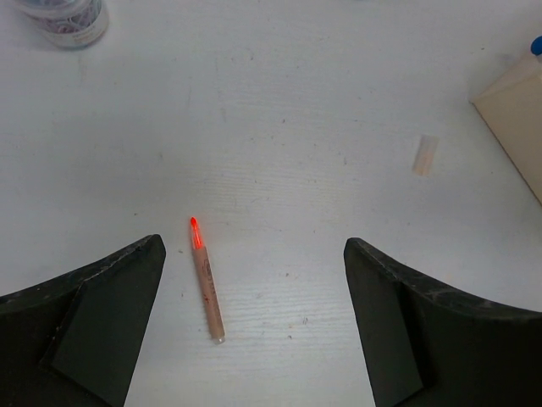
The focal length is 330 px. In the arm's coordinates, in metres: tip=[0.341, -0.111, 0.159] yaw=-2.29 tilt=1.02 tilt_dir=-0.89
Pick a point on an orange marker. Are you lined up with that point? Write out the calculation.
Orange marker: pixel (200, 250)
Spot straight below the gripper: (217, 243)
Gap right in the image ≈ -0.015 m
Gap up in the image ≈ -0.006 m
Image right, in the arm's axes = (cos(yaw), sin(yaw)) = (cos(-2.29), sin(-2.29)) = (-0.659, -0.752)
Image up, in the arm's axes = (-sin(yaw), cos(yaw)) = (0.752, -0.659)
Move = gap right * image right + gap up * image up = -0.015 * (-0.659, -0.752) + (-0.006) * (0.752, -0.659) = (0.005, 0.015) m
New position = tip + move = (0.341, -0.111) + (0.005, 0.015) = (0.346, -0.096) m
Distance to move = sqrt(0.005^2 + 0.015^2) = 0.016 m
Lined up (within 0.02 m)? 0.016 < 0.02, so yes
